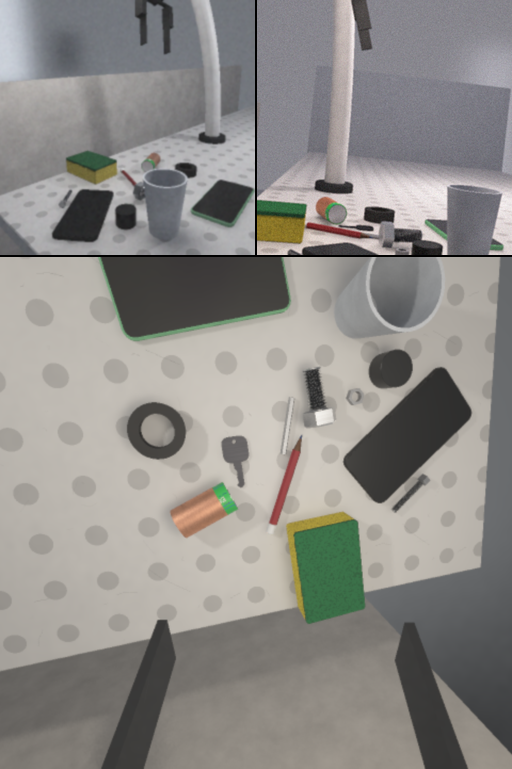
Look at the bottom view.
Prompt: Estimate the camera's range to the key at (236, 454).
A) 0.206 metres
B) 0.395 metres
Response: B

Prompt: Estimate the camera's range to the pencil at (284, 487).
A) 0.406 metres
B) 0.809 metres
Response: A

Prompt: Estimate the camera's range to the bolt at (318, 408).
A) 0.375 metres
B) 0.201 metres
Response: A

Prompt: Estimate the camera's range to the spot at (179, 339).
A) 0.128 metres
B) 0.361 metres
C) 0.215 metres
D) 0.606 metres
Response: B

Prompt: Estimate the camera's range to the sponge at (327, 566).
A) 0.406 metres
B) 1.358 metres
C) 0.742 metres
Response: A

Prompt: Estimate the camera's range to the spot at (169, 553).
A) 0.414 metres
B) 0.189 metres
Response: A

